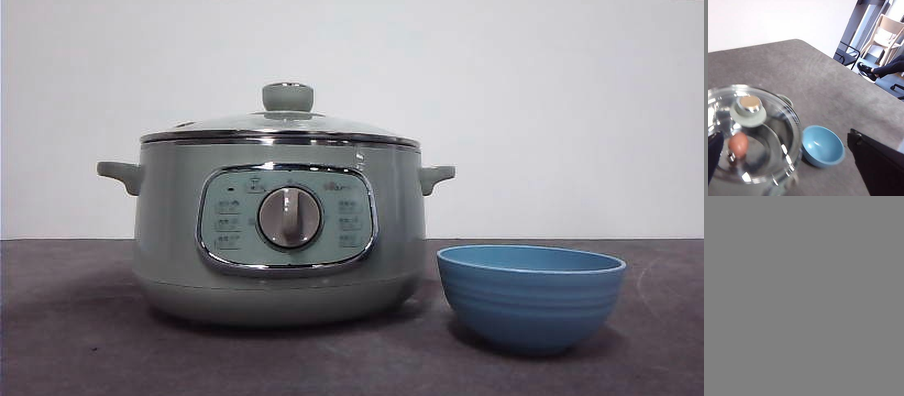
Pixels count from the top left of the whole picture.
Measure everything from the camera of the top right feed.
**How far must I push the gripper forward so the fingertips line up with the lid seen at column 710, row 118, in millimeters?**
260

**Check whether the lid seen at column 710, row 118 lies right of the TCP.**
no

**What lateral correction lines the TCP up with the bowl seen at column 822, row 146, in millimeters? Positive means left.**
-104

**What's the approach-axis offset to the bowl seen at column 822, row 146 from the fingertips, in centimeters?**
33.7

